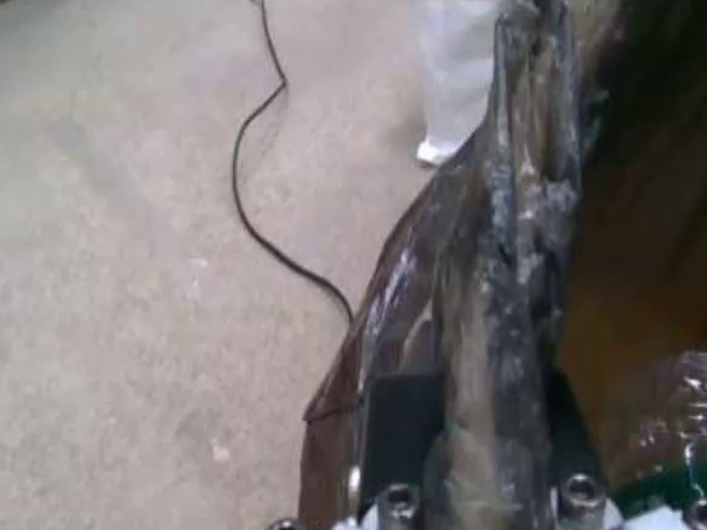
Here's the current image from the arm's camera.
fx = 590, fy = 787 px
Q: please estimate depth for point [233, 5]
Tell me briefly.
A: The distance between the lens and point [233, 5] is 141 cm.
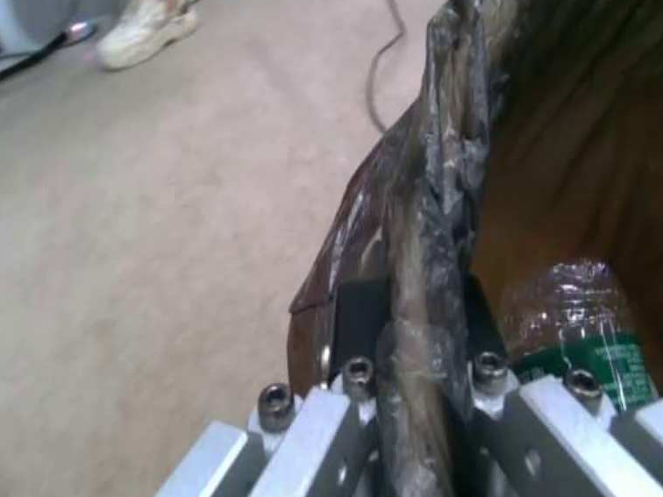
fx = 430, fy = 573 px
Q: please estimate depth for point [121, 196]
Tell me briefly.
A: The distance between the lens and point [121, 196] is 89 cm.
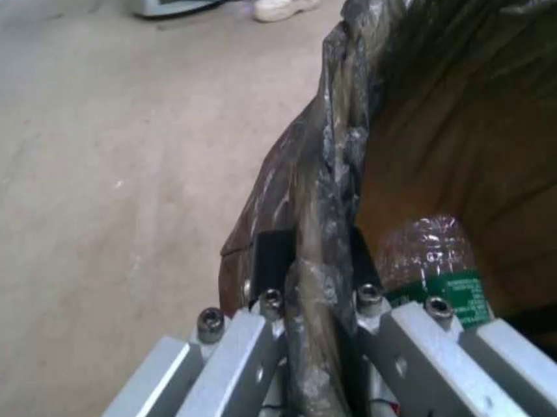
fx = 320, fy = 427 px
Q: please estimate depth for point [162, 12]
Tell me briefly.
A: The distance between the lens and point [162, 12] is 138 cm.
